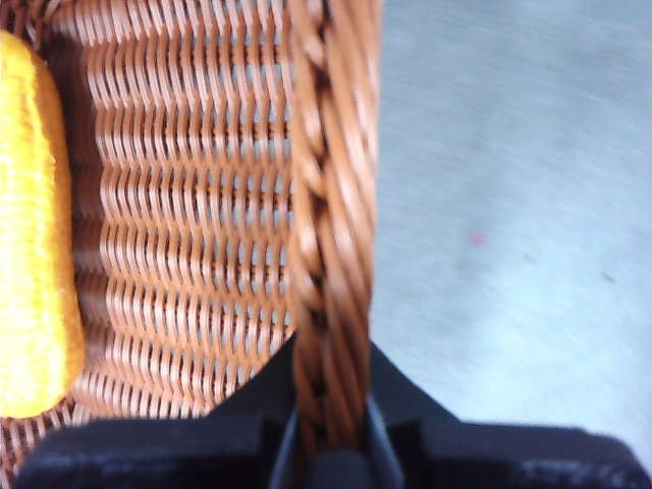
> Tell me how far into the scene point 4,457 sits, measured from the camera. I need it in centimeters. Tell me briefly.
From where the picture was taken, point 4,457 is about 21.3 centimeters away.
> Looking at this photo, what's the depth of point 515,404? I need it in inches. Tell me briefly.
Point 515,404 lies at roughly 12.4 inches from the camera.
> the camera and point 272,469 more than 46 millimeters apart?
Yes.
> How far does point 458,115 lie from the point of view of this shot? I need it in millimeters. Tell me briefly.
Point 458,115 is at a depth of 300 millimeters.
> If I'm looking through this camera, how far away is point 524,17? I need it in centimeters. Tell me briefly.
Along the camera's viewing axis, point 524,17 is 29.6 centimeters out.
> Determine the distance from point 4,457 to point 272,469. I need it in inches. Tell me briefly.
Point 4,457 and point 272,469 sit about 8.6 inches from each other.
